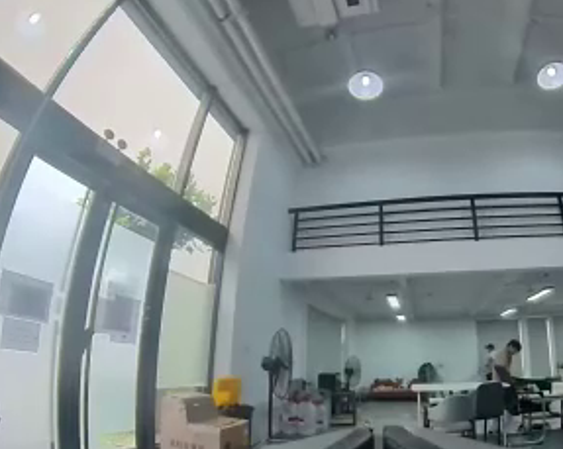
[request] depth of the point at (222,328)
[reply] About 11.6 ft.
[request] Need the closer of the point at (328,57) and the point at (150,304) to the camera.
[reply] The point at (150,304).
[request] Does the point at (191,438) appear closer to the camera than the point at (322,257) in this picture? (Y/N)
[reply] Y.
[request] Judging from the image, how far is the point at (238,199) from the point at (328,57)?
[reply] About 8.9 ft.
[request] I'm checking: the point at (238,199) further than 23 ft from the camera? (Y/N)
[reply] N.
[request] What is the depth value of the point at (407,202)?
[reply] About 14.0 ft.
